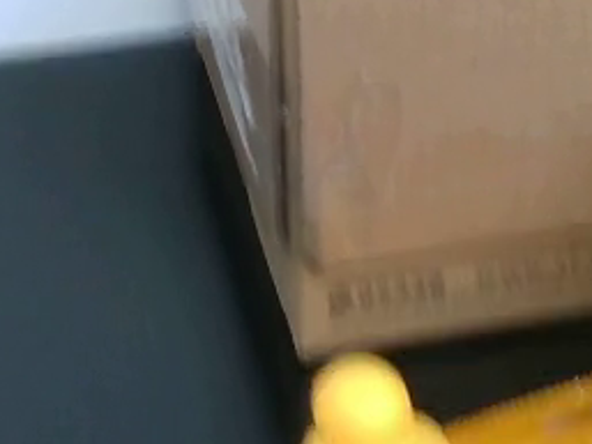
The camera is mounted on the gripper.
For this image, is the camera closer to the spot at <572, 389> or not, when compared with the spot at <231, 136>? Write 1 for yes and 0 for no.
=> 1
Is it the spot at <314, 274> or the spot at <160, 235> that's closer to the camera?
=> spot at <314, 274>
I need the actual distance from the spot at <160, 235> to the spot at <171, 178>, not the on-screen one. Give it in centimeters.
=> 3.7
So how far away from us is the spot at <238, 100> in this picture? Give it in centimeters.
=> 52.7
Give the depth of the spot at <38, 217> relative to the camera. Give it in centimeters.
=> 55.7
